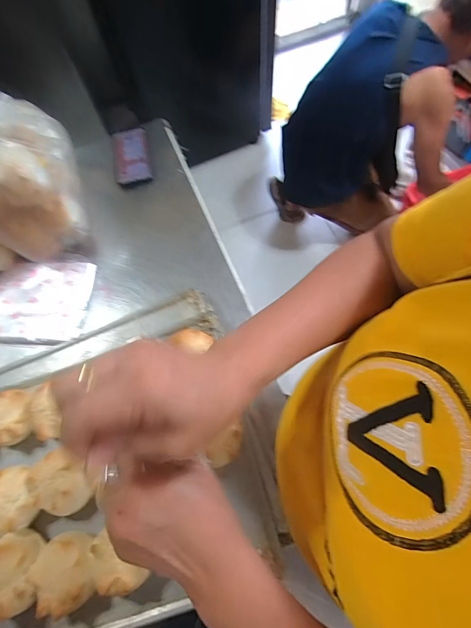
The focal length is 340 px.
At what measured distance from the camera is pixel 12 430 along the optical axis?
0.462 meters

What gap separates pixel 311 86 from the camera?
1.015m

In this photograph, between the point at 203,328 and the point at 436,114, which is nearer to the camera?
the point at 203,328

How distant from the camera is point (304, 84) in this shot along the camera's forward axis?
2.342m

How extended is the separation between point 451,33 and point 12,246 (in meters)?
1.170

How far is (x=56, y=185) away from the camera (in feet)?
1.823

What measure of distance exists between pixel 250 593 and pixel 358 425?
0.128 m

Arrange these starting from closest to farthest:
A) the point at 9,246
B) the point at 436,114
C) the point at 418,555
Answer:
1. the point at 418,555
2. the point at 9,246
3. the point at 436,114

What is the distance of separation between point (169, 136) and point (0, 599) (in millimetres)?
825

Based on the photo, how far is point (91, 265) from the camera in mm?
617

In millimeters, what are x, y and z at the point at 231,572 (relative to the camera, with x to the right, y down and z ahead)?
(-3, 165, 224)

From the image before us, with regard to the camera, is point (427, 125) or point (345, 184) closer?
point (427, 125)

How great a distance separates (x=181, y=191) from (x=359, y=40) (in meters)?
0.727

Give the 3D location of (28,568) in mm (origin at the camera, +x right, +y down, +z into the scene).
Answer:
(-244, 297, 399)

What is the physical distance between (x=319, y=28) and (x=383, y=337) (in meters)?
2.412

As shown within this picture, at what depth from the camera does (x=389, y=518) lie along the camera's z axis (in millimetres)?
196

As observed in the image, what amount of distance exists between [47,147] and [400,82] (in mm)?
882

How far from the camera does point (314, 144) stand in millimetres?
1057

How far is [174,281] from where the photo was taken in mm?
612

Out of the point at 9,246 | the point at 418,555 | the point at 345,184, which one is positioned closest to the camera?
the point at 418,555

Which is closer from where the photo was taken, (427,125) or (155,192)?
(155,192)

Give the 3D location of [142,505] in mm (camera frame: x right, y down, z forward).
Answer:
(-59, 118, 213)

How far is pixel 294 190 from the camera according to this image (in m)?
1.239
